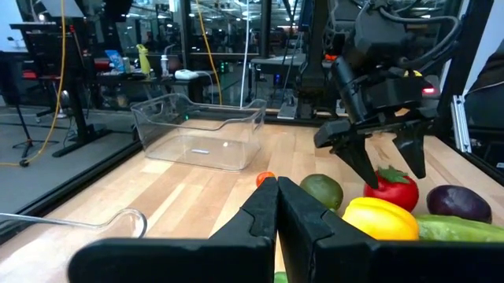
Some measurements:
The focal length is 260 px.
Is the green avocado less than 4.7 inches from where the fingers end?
no

